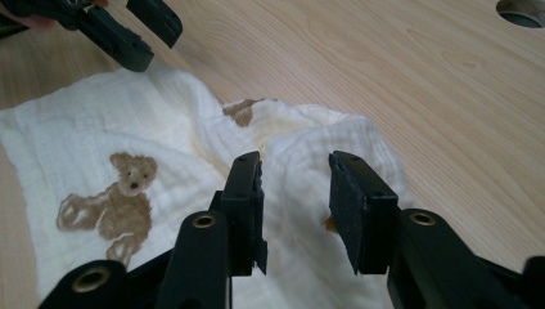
Depth of point (103, 106) minus depth of point (143, 179)?
4.0 centimetres

Does the bunched cloth at (97, 140) sit beyond the 9 centimetres mark from the camera?
yes

In terms of distance to the camera, which is greater: point (423, 195) or point (244, 103)?
point (244, 103)

Distance of point (311, 79) from the lens?
23.1 centimetres

Checking: how far is point (396, 79) from my camera right now?
22.5 centimetres

Guess how far point (13, 22) is from the lens.
28.8 centimetres

